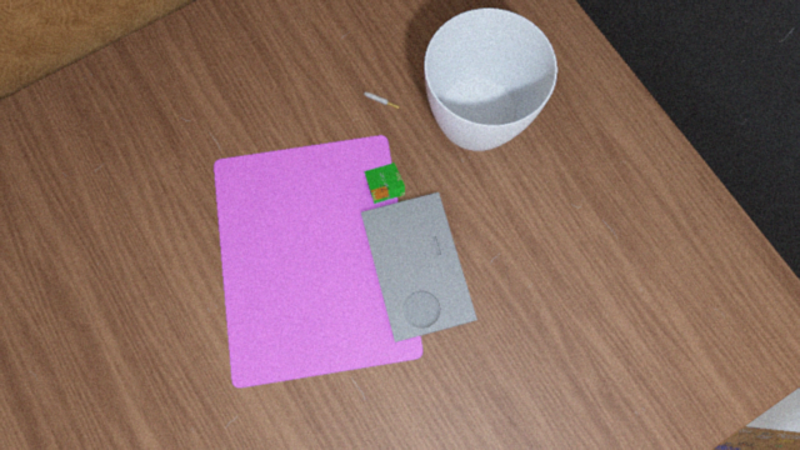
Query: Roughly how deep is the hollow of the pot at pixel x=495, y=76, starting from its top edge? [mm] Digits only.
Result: 125
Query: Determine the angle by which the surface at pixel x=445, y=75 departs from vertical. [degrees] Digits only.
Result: 15
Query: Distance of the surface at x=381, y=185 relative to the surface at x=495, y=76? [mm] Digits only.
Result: 224
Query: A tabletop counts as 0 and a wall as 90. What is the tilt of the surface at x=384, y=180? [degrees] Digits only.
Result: 37
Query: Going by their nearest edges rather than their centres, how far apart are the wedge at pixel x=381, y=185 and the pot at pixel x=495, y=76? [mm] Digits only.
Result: 76
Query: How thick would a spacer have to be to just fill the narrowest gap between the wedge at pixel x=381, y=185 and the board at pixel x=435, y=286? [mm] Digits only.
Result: 9
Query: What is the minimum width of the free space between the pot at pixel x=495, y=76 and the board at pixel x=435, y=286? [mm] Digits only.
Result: 68
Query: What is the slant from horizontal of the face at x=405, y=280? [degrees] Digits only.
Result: 0
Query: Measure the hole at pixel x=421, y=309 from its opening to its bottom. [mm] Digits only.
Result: 7
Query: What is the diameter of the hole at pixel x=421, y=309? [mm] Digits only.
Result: 46
